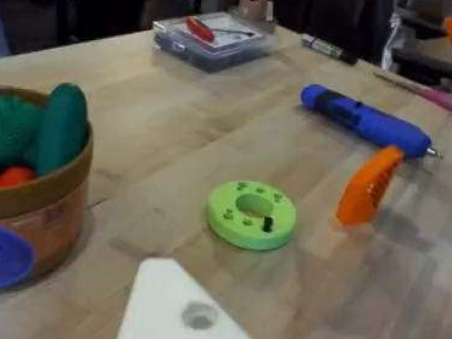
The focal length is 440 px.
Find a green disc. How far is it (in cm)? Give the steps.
Position in the image: (252, 214)
Opposite edges: (207, 215), (295, 215)
Apparent size = 295 - 207 = 88 px
Real size ~ 8.7 cm
Distance = focal length * real size / apparent size = 440 * 8.7 / 88 = 43.5 cm
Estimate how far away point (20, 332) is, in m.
0.299
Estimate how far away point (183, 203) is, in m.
0.448
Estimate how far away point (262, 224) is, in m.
0.416
